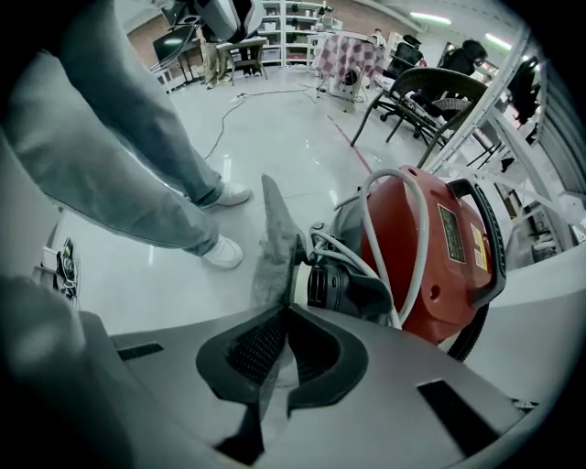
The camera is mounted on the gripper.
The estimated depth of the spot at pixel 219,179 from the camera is 505 millimetres.
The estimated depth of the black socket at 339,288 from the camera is 116 millimetres.
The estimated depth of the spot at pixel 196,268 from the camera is 520 millimetres.
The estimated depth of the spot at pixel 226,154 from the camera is 721 millimetres.
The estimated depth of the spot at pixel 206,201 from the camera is 524 millimetres.
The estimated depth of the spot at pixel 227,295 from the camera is 489 millimetres.
